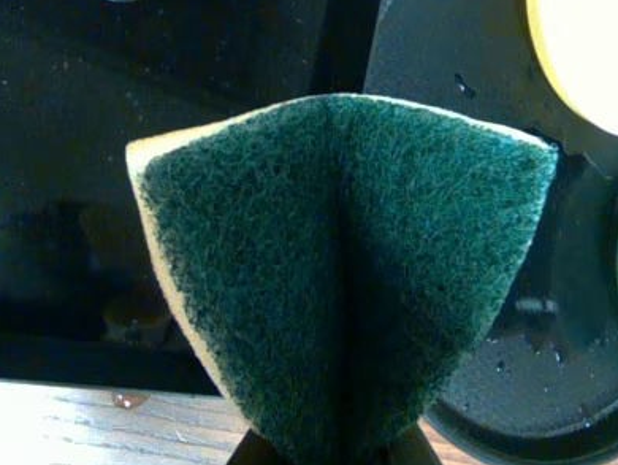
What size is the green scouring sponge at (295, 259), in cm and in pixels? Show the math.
Actual size ≈ 4.8 cm
Opposite edges: (199, 356), (443, 111)
Apparent size = √((443 − 199)² + (356 − 111)²) = 346 px
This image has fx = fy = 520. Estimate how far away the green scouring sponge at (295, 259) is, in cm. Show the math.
Distance = focal length × actual size / apparent size = 520 × 4.8 / 346 = 7.2 cm
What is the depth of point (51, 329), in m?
0.195
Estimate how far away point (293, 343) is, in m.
0.073
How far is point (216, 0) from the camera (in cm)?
22.8
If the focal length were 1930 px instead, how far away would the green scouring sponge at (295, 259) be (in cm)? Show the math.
Distance = focal length × actual size / apparent size = 1930 × 4.8 / 346 = 26.8 cm
